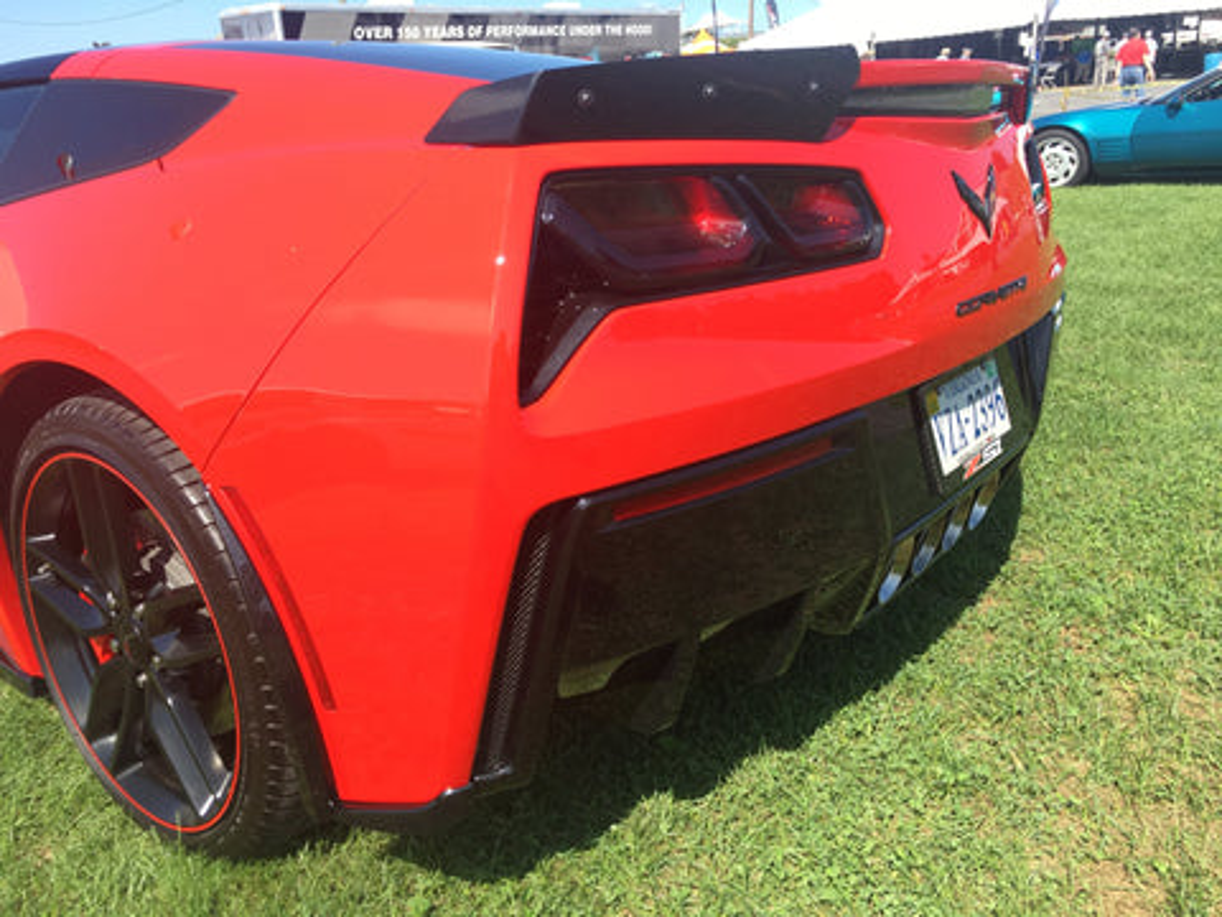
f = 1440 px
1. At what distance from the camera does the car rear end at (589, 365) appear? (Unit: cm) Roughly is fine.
177cm.
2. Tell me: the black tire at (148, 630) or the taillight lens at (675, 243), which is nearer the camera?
The taillight lens.
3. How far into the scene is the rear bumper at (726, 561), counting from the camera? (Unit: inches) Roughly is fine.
76in.
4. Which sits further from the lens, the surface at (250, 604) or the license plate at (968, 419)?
The license plate at (968, 419).
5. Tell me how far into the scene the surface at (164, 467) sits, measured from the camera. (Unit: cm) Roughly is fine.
193cm.
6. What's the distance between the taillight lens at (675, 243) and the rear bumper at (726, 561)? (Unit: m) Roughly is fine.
0.43m.
